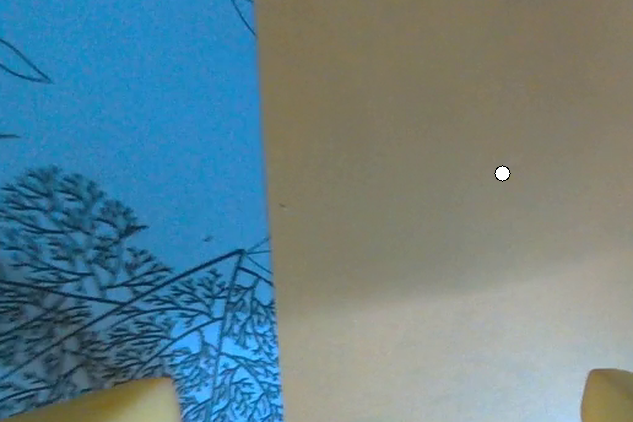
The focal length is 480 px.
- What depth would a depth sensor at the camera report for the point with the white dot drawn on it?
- The point with the white dot drawn on it sits about 10.4 cm away.
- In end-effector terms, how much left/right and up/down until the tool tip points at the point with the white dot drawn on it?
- Slide 2.7 cm to the right and 3.6 cm up.
